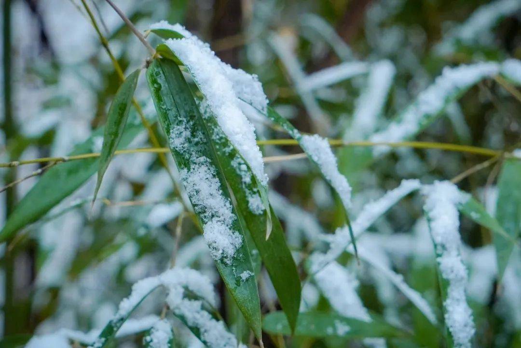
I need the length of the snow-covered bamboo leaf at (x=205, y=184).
approx. 0.104 meters

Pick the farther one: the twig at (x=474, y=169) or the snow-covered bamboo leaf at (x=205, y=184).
the twig

